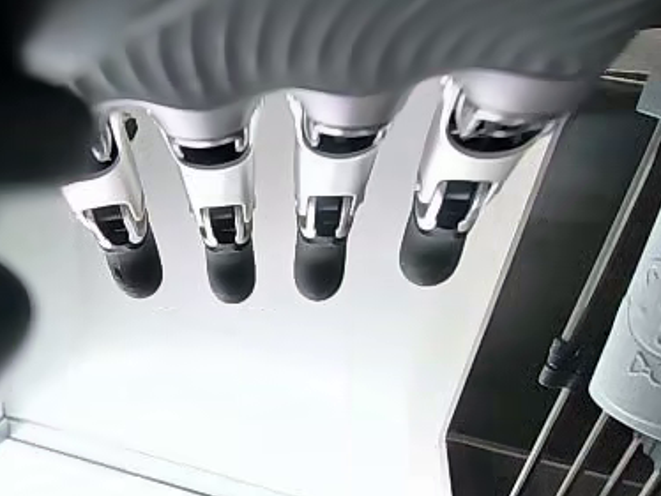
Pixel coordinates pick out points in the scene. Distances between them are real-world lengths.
How far apart, point to point, are pixel (75, 112) and pixel (387, 113)? No need to be exact. The distance is about 57 mm.
From where the camera sits, does pixel (368, 34) lie nearer than pixel (387, 113)? Yes
Given pixel (75, 112) and pixel (333, 276), return the one closer to the camera. Closer: pixel (75, 112)
Can you tell if pixel (80, 119) is more than 20 mm away from the camera? Yes
Not the pixel distance, the real one: how far is pixel (80, 119) from pixel (368, 34)? No need to be exact. roughly 30 mm
What's the depth to pixel (230, 138)? No need to be exact. The depth is 113 mm.
